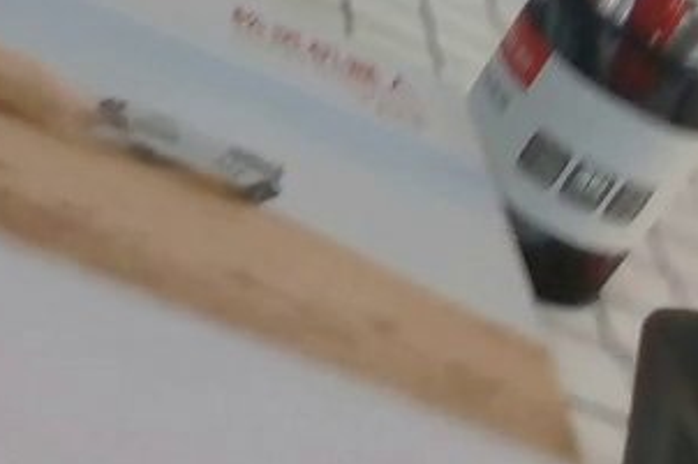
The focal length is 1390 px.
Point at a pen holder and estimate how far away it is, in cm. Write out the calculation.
Location: (592, 121)
Edges: (476, 81), (679, 186)
Span in the image = sqrt((679 - 476)**2 + (186 - 81)**2) = 229 px
Real span ~ 7.9 cm
Depth = focal length * real span / span in the image = 1390 * 7.9 / 229 = 48.0 cm
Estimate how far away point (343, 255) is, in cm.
34.0
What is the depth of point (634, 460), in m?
0.117
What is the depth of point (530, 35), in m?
0.494
